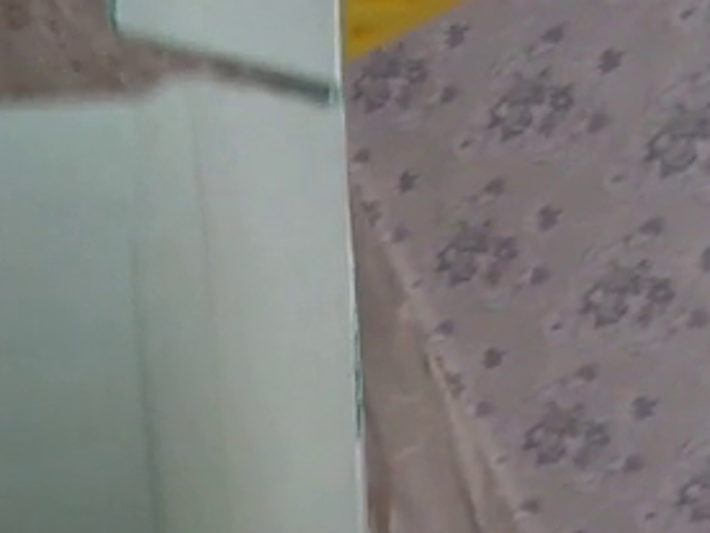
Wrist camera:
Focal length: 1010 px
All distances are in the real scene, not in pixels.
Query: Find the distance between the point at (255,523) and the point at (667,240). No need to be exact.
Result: ~0.51 m
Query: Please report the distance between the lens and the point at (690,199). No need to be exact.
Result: ~0.55 m
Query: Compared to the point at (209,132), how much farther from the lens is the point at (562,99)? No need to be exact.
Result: ~0.50 m
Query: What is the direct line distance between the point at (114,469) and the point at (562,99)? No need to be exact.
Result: ~0.53 m
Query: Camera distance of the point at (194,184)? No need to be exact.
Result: ~0.08 m
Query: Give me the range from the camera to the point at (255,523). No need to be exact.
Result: ~0.08 m
